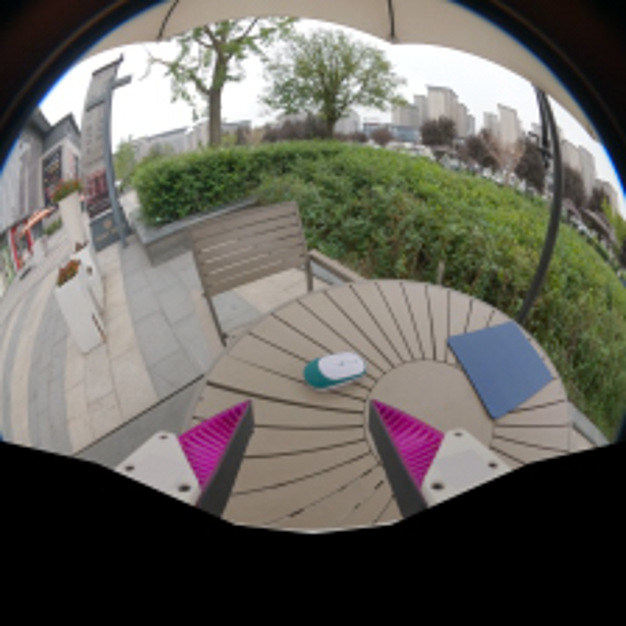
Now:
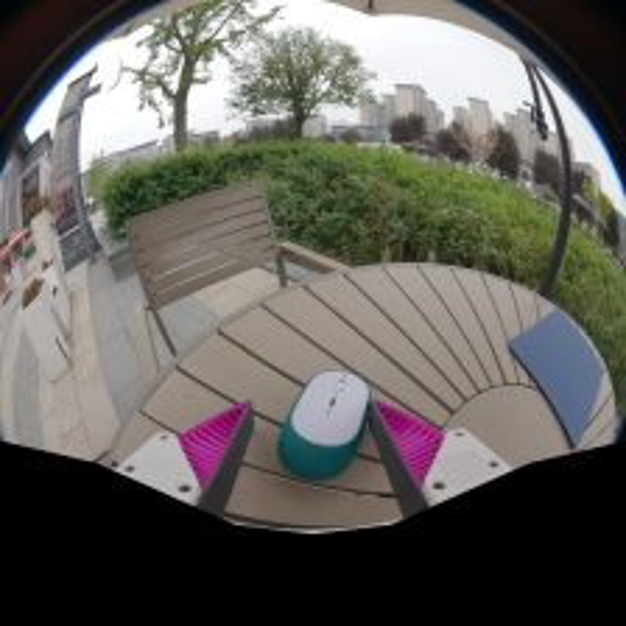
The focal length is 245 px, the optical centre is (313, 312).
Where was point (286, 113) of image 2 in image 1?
[318, 112]
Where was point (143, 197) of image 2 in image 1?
[180, 190]
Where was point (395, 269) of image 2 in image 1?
[386, 284]
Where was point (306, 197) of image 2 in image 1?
[334, 202]
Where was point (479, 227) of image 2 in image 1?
[484, 244]
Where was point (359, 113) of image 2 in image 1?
[390, 114]
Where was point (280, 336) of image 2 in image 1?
[307, 320]
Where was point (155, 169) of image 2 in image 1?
[192, 164]
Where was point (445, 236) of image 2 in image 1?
[454, 249]
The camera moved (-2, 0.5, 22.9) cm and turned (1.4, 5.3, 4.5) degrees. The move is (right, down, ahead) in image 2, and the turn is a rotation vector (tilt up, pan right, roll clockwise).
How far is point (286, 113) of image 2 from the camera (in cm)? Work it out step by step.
Same point in image 1: (318, 112)
Lens distortion: too large to triangulate
Depth ~ 447.8 cm
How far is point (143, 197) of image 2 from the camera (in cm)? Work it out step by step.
Same point in image 1: (180, 190)
Lens distortion: too large to triangulate
Depth ~ 200.7 cm
